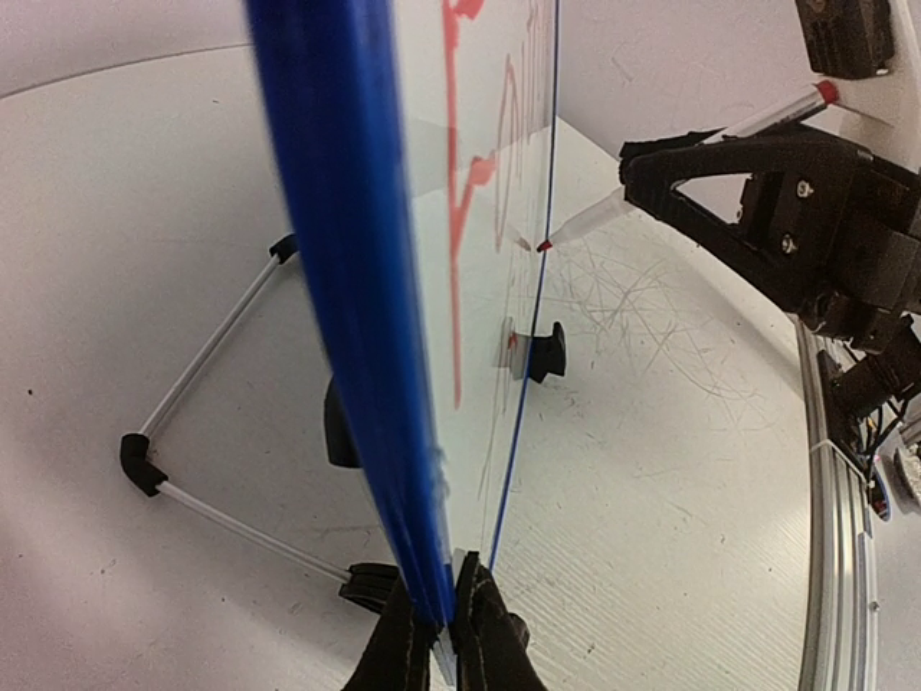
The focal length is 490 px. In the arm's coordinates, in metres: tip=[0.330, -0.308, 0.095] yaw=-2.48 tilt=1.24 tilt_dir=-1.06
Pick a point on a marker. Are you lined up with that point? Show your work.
Marker: at (803, 104)
Going straight down, the gripper lands at: (346, 637)
Offset right in the picture: about 0.088 m
Offset up in the picture: about 0.121 m
Picture right, in the arm's axes = (cos(yaw), sin(yaw)) = (cos(-2.48), sin(-2.48)) = (-0.789, -0.614)
Picture up, in the arm's axes = (-sin(yaw), cos(yaw)) = (0.614, -0.789)
Move = offset right * picture right + offset up * picture up = 0.088 * (-0.789, -0.614) + 0.121 * (0.614, -0.789) = (0.005, -0.150) m
Target = tip + move = (0.330, -0.308) + (0.005, -0.150) = (0.335, -0.458) m
Length of the move = sqrt(0.005^2 + (-0.150)^2) = 0.150 m
Lined up (within 0.02 m)? 0.150 >= 0.02, so no
